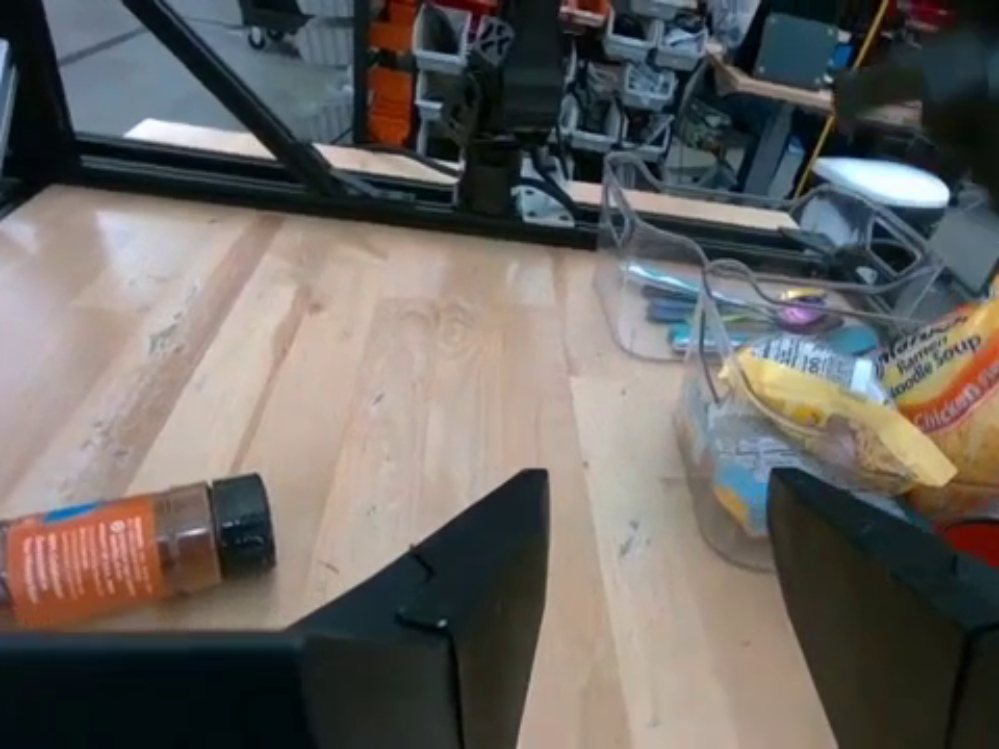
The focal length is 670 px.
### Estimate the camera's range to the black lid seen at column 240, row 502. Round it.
Approximately 29 cm.

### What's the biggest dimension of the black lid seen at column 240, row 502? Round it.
I'd say 4 cm.

